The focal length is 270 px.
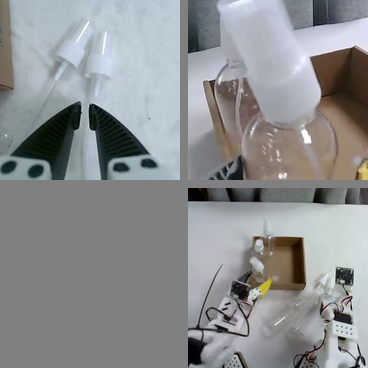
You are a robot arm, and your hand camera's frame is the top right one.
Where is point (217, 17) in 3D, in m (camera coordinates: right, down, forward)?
(-0.087, -0.103, 0.390)

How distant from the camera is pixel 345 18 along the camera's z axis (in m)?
0.47

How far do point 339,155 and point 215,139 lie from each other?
4.41 inches

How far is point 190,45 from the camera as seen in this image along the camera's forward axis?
416 mm

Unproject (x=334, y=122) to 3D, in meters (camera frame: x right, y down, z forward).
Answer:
(0.054, 0.031, 0.257)

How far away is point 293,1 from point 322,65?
0.18 m

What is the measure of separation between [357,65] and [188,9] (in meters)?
0.25

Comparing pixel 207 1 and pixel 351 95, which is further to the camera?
pixel 207 1

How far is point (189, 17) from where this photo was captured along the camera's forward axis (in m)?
0.39

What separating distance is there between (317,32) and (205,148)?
11.14 inches

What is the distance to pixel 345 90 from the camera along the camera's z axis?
0.974 feet

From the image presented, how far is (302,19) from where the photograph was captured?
444 mm

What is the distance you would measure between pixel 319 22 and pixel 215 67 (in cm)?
21.0

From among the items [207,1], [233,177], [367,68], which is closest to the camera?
[233,177]

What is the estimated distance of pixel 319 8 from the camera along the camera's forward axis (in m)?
0.47

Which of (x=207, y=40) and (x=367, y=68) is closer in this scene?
(x=367, y=68)

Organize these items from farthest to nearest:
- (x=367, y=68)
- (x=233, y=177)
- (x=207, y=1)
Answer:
(x=207, y=1), (x=367, y=68), (x=233, y=177)

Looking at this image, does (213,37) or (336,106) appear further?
(213,37)

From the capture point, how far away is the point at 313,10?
0.47 metres

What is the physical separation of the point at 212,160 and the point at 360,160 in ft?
0.41

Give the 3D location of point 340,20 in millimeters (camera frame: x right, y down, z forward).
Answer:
(106, -117, 472)

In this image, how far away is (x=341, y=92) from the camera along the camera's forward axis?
0.972ft

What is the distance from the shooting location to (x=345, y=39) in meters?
0.41
